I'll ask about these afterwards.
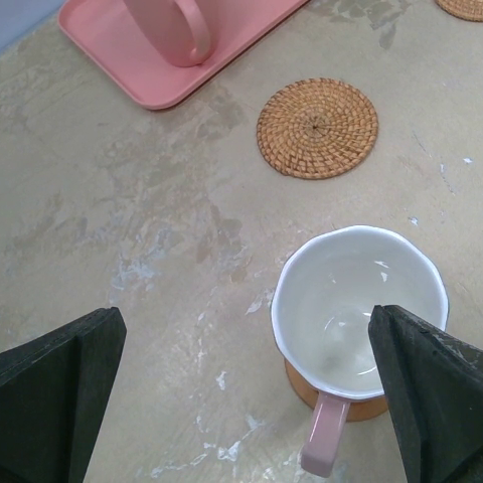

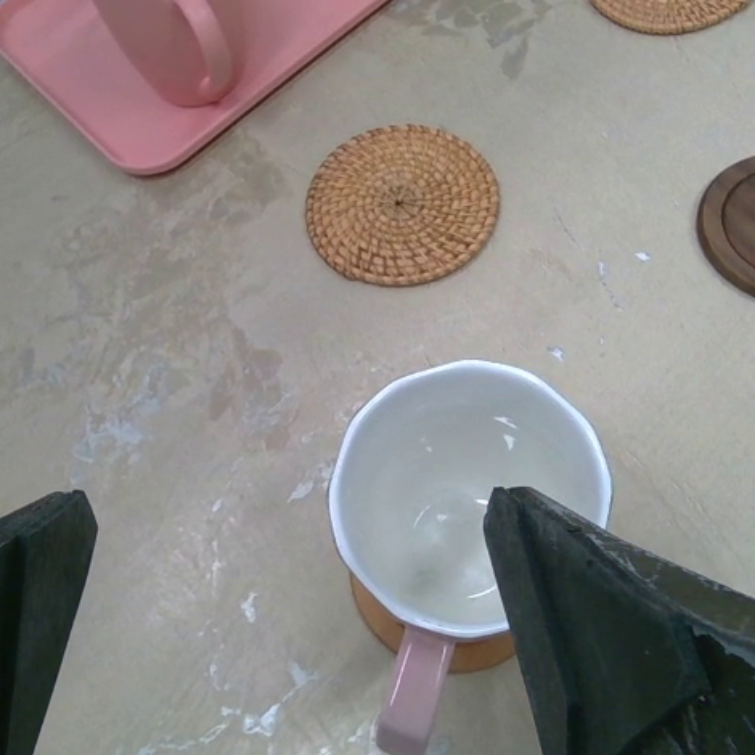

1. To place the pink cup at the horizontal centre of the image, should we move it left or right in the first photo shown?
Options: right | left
left
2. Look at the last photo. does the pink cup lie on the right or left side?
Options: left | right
left
